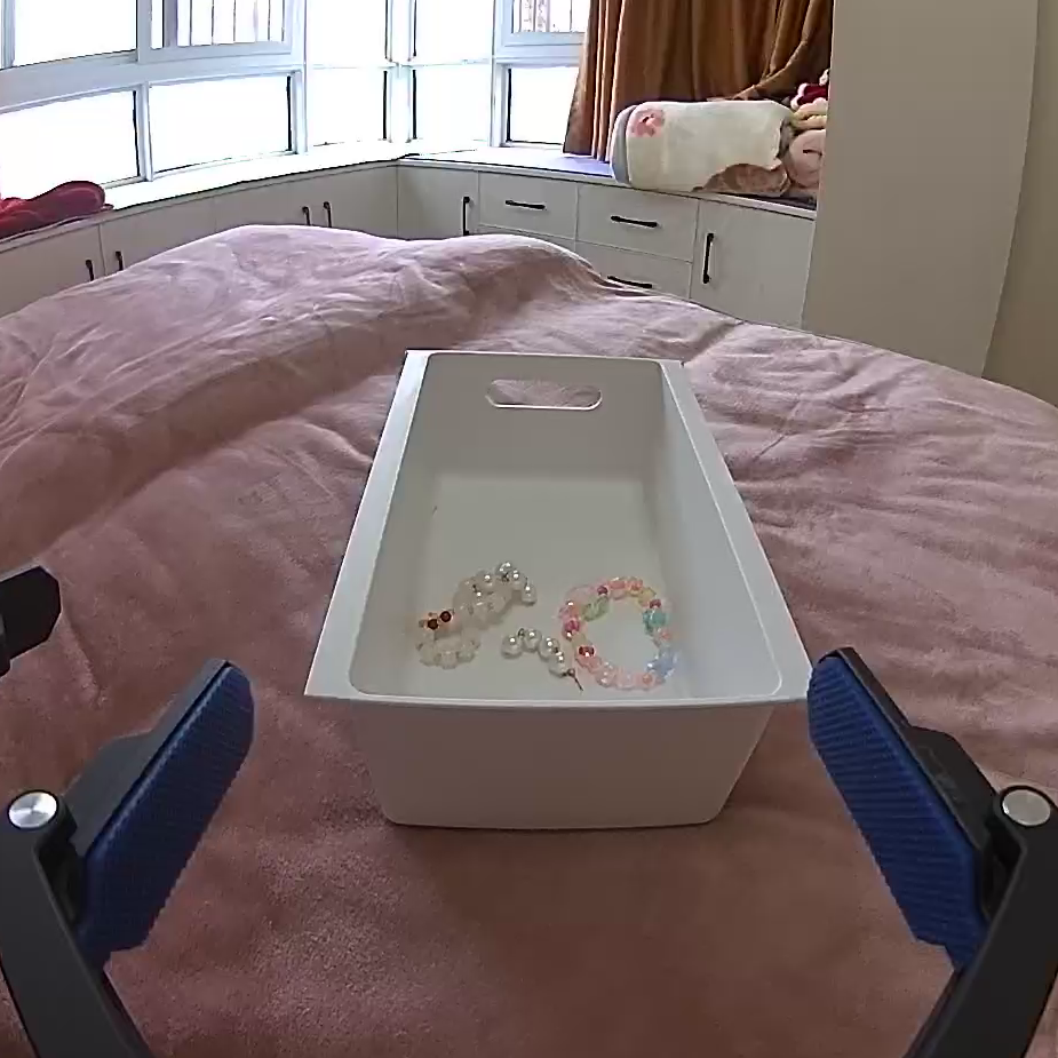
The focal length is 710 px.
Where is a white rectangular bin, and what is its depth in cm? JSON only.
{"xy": [574, 469], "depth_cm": 51.1}
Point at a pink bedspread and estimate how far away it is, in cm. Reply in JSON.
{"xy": [364, 1001], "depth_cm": 20.1}
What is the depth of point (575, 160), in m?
2.133
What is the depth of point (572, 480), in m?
0.513
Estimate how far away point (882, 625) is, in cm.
36.9
